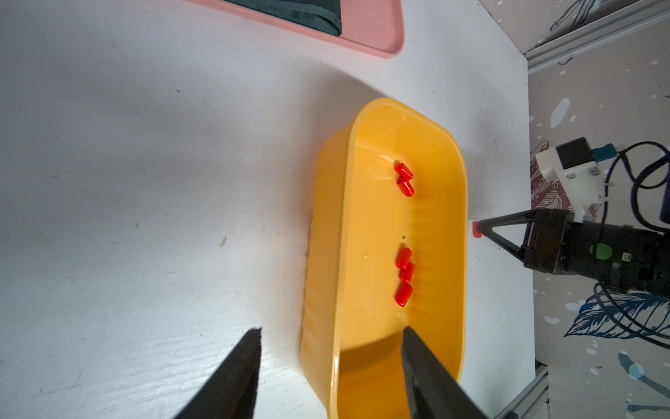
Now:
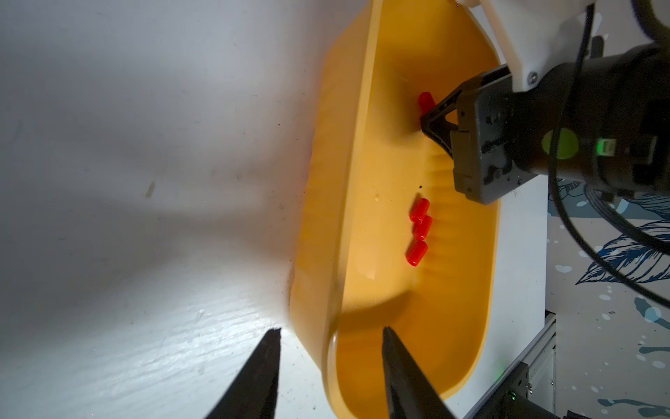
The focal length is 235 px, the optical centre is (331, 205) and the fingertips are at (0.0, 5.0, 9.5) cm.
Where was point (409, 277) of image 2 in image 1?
[399, 317]
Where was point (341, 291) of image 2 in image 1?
[341, 329]
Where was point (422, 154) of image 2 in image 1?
[403, 209]
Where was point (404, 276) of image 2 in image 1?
[394, 317]
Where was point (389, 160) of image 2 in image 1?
[375, 215]
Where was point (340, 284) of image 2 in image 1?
[340, 321]
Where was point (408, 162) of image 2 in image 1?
[391, 216]
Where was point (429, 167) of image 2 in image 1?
[409, 220]
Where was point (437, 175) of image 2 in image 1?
[416, 226]
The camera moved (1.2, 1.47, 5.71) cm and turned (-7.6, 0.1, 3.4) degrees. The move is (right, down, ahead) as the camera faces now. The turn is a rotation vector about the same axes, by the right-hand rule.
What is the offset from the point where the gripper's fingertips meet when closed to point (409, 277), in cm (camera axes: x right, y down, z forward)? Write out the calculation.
In image 1: (399, 317)
Lens distortion: small
Without the rotation = (399, 317) rotated by (7.6, -0.1, -3.4) degrees = (400, 277)
Parallax in x = 400 − 409 = -9 px, too small to triangulate
Depth ≈ 21.0 cm
Right of the camera ≈ 7.0 cm
Down from the camera ≈ 6.0 cm
From the fingertips = (right, down, depth) − fingertips = (7.0, 6.0, 21.0) − (0.0, 5.0, 9.5) = (7.0, 1.0, 11.5) cm
Between the fingers? no
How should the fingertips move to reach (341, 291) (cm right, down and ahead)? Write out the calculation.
In image 1: (341, 329)
Lens distortion: small
Without the rotation = (341, 329) rotated by (7.6, -0.1, -3.4) degrees = (346, 291)
Parallax in x = 346 − 341 = 5 px, too small to triangulate
Depth ≈ 9.7 cm
Right of the camera ≈ 0.4 cm
Down from the camera ≈ 3.3 cm
From the fingertips = (right, down, depth) − fingertips = (0.4, 3.3, 9.7) − (0.0, 5.0, 9.5) = (0.4, -1.7, 0.2) cm
Between the fingers? maybe
